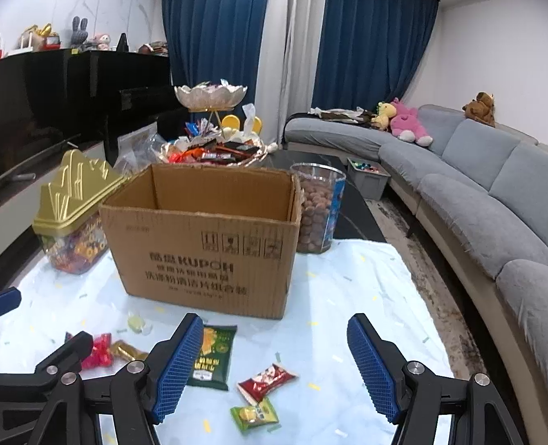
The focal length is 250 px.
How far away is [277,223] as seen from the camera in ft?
0.757

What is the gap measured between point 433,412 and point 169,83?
3.089m

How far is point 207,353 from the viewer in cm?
24.6

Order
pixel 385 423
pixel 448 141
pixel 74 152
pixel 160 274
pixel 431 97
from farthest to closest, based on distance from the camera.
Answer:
pixel 431 97 → pixel 448 141 → pixel 74 152 → pixel 160 274 → pixel 385 423

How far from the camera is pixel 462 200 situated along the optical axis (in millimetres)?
820

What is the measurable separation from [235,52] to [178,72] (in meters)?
0.671

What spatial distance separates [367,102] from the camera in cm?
235.9

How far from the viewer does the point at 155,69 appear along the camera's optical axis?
80.44 inches

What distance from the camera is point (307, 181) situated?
15.19 inches

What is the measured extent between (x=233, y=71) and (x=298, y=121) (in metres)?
0.986

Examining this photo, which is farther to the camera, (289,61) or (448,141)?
(289,61)

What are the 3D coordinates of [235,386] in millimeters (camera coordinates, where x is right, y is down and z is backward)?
(-42, 172, -224)

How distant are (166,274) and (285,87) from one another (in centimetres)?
247.6

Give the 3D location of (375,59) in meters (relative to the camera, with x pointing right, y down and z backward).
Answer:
(1.056, -1.763, -2.110)

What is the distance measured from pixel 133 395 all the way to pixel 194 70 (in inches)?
112.24

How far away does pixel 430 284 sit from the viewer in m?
0.967

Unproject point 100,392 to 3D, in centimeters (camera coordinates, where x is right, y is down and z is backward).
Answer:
(-6.1, 5.7, -5.6)

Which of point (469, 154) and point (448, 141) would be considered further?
point (448, 141)

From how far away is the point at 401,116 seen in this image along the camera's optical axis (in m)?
2.023

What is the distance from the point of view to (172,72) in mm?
2276

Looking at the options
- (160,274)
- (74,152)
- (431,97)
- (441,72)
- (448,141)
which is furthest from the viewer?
(431,97)

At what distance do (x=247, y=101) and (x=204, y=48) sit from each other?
0.776 metres

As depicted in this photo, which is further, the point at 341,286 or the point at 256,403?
the point at 341,286
